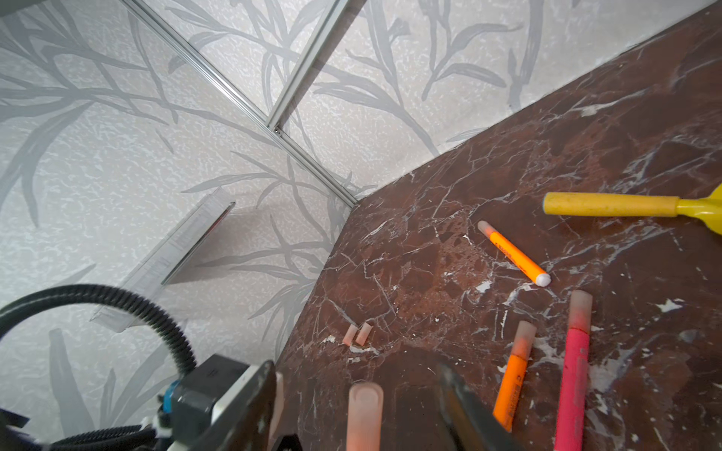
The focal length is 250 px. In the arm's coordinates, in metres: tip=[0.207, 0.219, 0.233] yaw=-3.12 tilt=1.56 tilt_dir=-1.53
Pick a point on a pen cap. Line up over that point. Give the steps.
Pen cap: at (522, 345)
Spot straight below the gripper: below the image
Offset right in the image ≈ 0.023 m
Offset up in the image ≈ 0.111 m
Image right, in the arm's axes = (cos(yaw), sin(yaw)) = (cos(-3.12), sin(-3.12)) = (-1.000, -0.022)
Image up, in the arm's axes = (-sin(yaw), cos(yaw)) = (0.022, -1.000)
Move = offset right × image right + offset up × image up = 0.023 × (-1.000, -0.022) + 0.111 × (0.022, -1.000) = (-0.021, -0.112) m
Target = tip + move = (0.207, 0.219) + (-0.021, -0.112) = (0.186, 0.107) m
Distance to move = √((-0.021)² + (-0.112)²) = 0.114 m
Already lined up (within 0.02 m)? 0.114 ≥ 0.02, so no
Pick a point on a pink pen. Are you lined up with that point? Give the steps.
Pink pen: at (570, 417)
Spot straight below the gripper: below the image
Offset right in the image ≈ 0.023 m
Offset up in the image ≈ 0.049 m
Image right, in the arm's axes = (cos(yaw), sin(yaw)) = (cos(-3.12), sin(-3.12)) = (-1.000, -0.022)
Image up, in the arm's axes = (-sin(yaw), cos(yaw)) = (0.022, -1.000)
Move = offset right × image right + offset up × image up = 0.023 × (-1.000, -0.022) + 0.049 × (0.022, -1.000) = (-0.022, -0.050) m
Target = tip + move = (0.207, 0.219) + (-0.022, -0.050) = (0.185, 0.169) m
Distance to move = √((-0.022)² + (-0.050)²) = 0.055 m
Lined up (within 0.02 m)? 0.055 ≥ 0.02, so no
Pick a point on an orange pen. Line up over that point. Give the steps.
Orange pen: at (525, 264)
Spot straight below the gripper: below the image
Offset right in the image ≈ 0.077 m
Offset up in the image ≈ 0.183 m
Image right, in the arm's axes = (cos(yaw), sin(yaw)) = (cos(-3.12), sin(-3.12)) = (-1.000, -0.022)
Image up, in the arm's axes = (-sin(yaw), cos(yaw)) = (0.022, -1.000)
Move = offset right × image right + offset up × image up = 0.077 × (-1.000, -0.022) + 0.183 × (0.022, -1.000) = (-0.073, -0.185) m
Target = tip + move = (0.207, 0.219) + (-0.073, -0.185) = (0.134, 0.034) m
Distance to move = √((-0.073)² + (-0.185)²) = 0.199 m
Already lined up (within 0.02 m)? 0.199 ≥ 0.02, so no
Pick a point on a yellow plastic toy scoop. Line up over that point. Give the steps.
Yellow plastic toy scoop: at (575, 204)
Spot straight below the gripper: below the image
Offset right in the image ≈ 0.154 m
Offset up in the image ≈ 0.195 m
Image right, in the arm's axes = (cos(yaw), sin(yaw)) = (cos(-3.12), sin(-3.12)) = (-1.000, -0.022)
Image up, in the arm's axes = (-sin(yaw), cos(yaw)) = (0.022, -1.000)
Move = offset right × image right + offset up × image up = 0.154 × (-1.000, -0.022) + 0.195 × (0.022, -1.000) = (-0.150, -0.198) m
Target = tip + move = (0.207, 0.219) + (-0.150, -0.198) = (0.057, 0.021) m
Distance to move = √((-0.150)² + (-0.198)²) = 0.248 m
Already lined up (within 0.02 m)? 0.248 ≥ 0.02, so no
